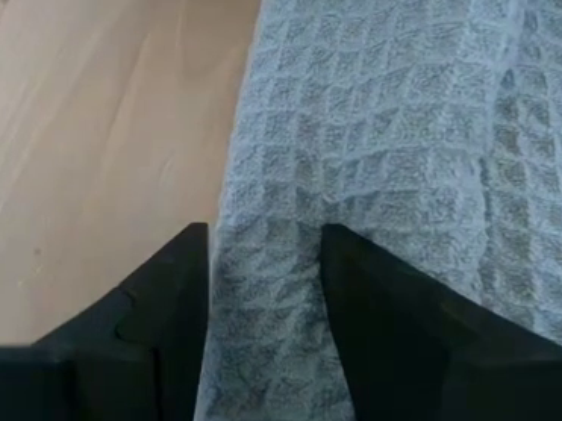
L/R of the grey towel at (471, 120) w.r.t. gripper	right
